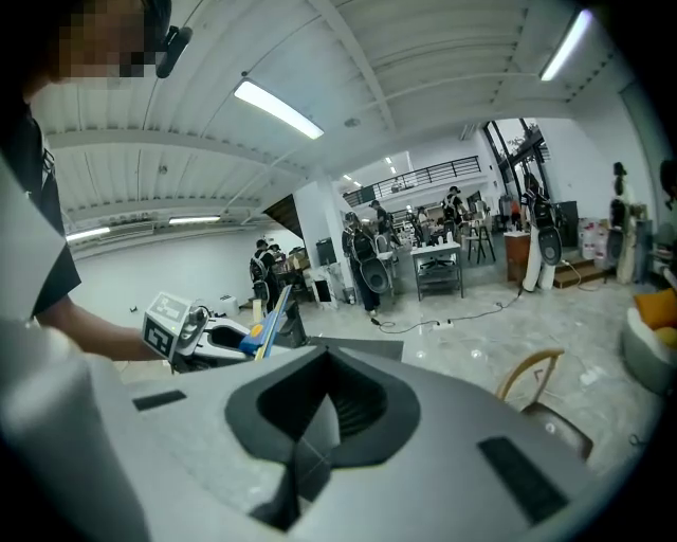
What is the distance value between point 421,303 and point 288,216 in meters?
3.83

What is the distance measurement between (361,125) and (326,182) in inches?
45.61

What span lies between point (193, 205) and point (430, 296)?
458.6cm

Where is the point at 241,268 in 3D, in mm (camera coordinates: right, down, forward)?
(-2670, -59, 4402)

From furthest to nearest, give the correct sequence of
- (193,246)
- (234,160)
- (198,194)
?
1. (193,246)
2. (198,194)
3. (234,160)

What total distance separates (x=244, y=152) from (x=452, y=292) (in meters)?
3.71

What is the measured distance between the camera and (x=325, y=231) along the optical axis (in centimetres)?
365.1

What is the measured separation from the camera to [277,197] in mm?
3392

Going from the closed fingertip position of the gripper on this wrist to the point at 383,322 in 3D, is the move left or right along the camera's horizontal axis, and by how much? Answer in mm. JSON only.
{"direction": "right", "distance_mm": 694}

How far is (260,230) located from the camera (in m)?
4.86

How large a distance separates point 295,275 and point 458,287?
3.21 metres

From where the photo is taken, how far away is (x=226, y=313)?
3.83 metres

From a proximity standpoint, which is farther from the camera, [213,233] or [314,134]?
[213,233]

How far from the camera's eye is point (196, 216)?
2635mm

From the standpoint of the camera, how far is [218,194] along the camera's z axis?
2.72m

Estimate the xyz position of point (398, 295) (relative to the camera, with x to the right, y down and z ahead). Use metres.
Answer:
(1.180, 0.451, 2.668)

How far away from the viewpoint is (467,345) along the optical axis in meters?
1.11

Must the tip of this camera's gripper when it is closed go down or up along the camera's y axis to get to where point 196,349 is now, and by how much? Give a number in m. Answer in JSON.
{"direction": "down", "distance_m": 0.069}

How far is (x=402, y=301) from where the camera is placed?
2411mm

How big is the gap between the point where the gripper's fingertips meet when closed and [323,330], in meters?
2.28

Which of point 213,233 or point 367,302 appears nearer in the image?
point 367,302

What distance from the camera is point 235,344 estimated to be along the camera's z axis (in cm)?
26.8

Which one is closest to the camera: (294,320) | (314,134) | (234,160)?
(294,320)

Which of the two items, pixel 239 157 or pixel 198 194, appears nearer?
pixel 239 157

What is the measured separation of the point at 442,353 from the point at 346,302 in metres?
1.98

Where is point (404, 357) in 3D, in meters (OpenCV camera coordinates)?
(0.681, 0.809, 1.300)

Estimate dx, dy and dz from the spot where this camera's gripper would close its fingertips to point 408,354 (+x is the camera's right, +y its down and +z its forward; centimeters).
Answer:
(73.8, 73.7, 121.0)
